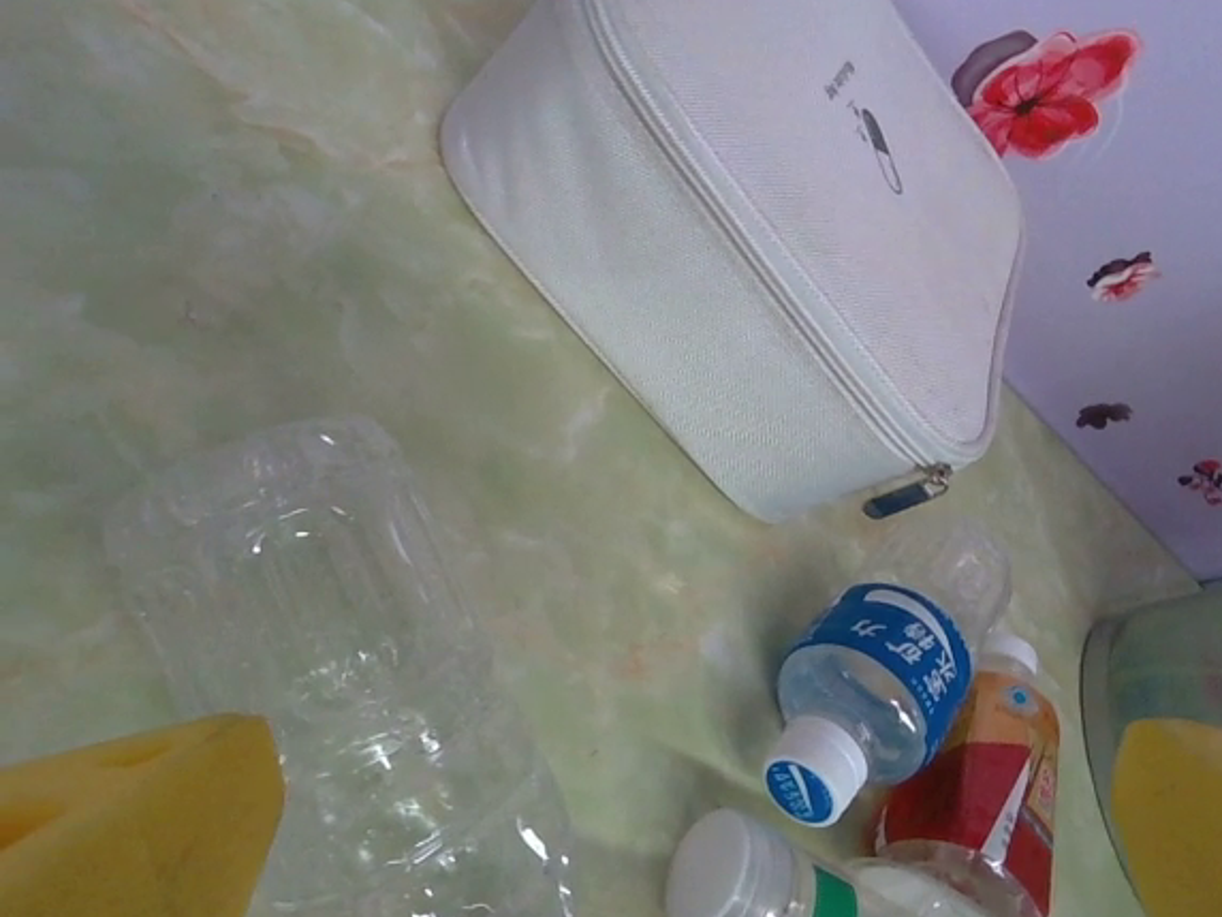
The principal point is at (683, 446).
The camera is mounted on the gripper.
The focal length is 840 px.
1. where is the blue-labelled bottle relative to the camera? answer as x, y, z in millimeters, using x right, y down, z forward.
(67, 82, 292)
